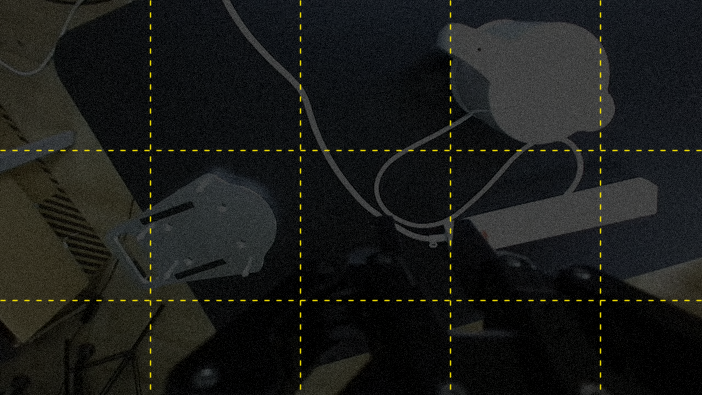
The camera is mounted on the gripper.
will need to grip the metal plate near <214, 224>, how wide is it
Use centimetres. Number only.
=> 16.5
